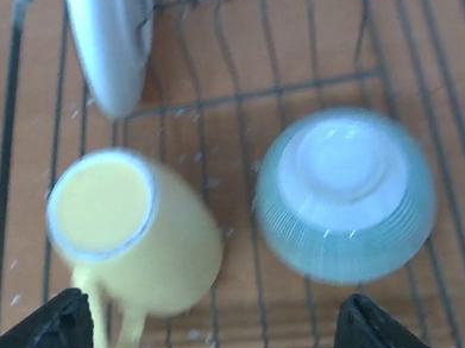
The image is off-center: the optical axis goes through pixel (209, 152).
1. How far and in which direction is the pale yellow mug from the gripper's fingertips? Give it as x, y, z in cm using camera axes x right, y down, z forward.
(-3.3, 0.8, 11.7)
